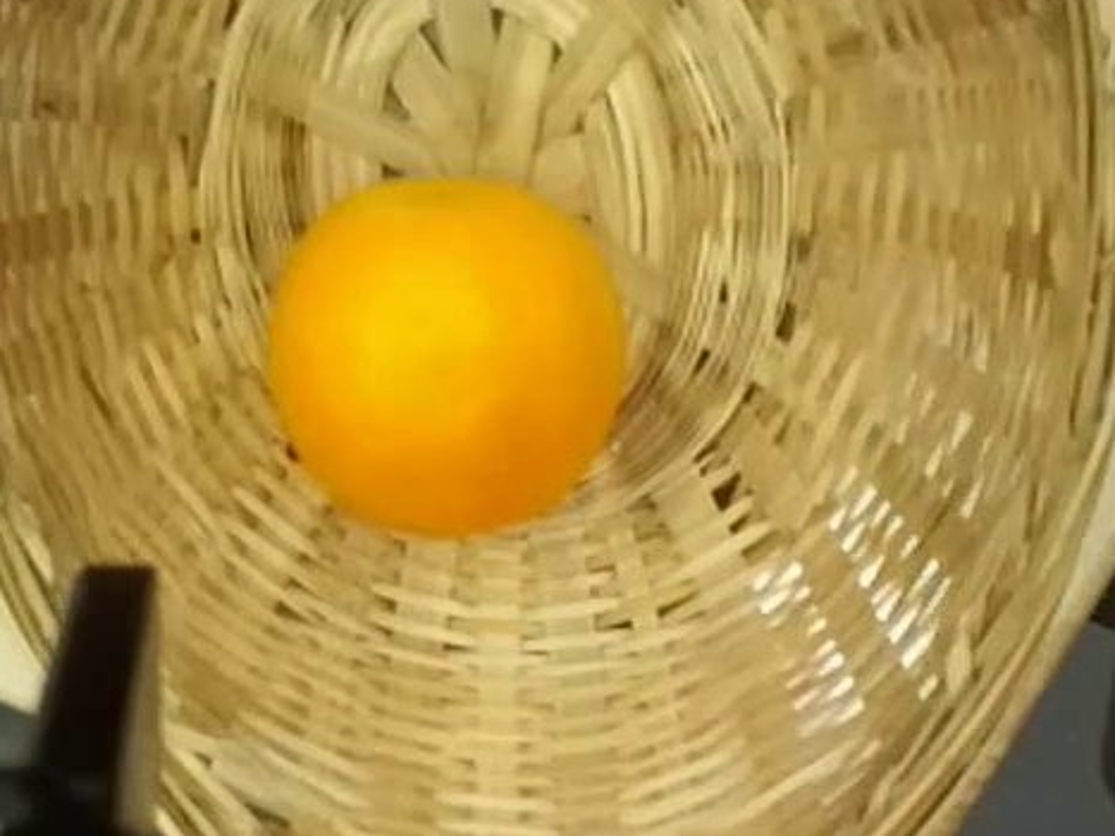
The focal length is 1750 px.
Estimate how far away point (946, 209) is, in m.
0.26
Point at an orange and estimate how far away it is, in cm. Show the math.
Location: (450, 361)
Edge pixels: (263, 359), (631, 359)
Apparent span = 631 − 263 = 368 px
True span ≈ 5.5 cm
Depth = focal length × true span ÷ apparent span = 1750 × 5.5 ÷ 368 = 26.2 cm
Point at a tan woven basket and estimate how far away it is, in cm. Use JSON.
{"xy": [512, 720], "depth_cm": 29.7}
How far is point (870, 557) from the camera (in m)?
0.27
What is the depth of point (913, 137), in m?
0.26
